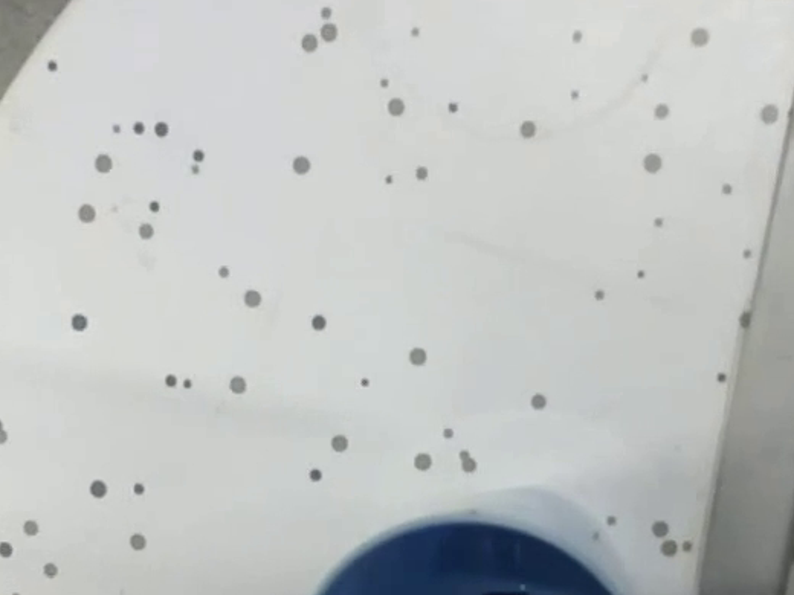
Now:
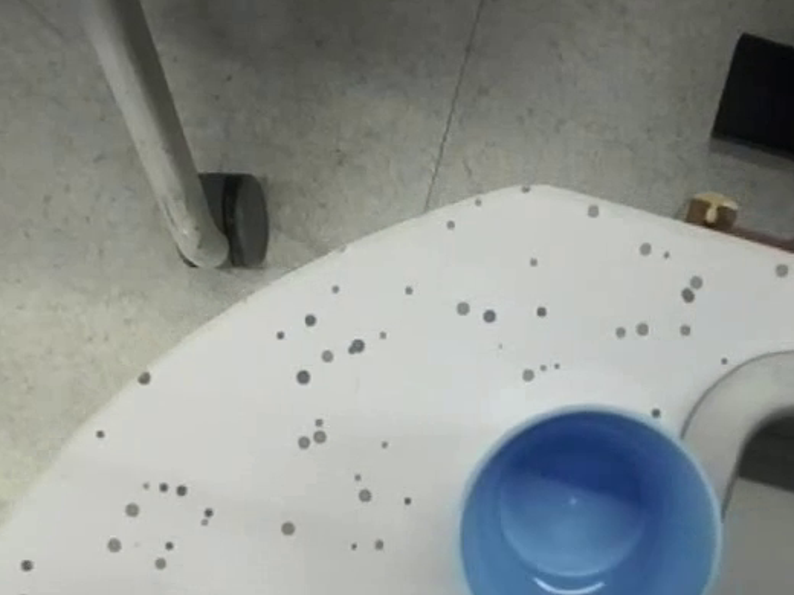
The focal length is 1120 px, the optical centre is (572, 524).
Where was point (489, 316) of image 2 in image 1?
out of view
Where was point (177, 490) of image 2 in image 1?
[154, 125]
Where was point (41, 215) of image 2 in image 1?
hidden
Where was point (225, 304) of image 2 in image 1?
hidden
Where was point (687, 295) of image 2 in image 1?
out of view
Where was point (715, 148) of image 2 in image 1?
out of view
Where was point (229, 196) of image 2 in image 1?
hidden
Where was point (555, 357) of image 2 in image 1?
out of view
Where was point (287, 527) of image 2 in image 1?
[299, 157]
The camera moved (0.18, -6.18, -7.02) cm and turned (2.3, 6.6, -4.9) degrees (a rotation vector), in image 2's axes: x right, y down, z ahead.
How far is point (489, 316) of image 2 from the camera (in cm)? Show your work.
Same point in image 1: out of view, so can't triangulate
Depth ~ 25.7 cm
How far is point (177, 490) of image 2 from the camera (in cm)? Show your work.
Same point in image 1: (154, 125)
Lens distortion: small
With the camera's turn undone = (154, 125) rotated by (-2.3, -6.6, 4.9) degrees = (43, 116)
Parallax in y = 116 - 490 = -374 px
Pixels from centre = 116 - 524 = -408 px
Depth = (focal length * move down - pixels from centre * move ahead) / parallax = (1120 * (-6.18) - (-408) * (-7.02)) / (-374) = (-6921.6 - 2864.16) / (-374) = -9785.76 / (-374) = 26.2 cm
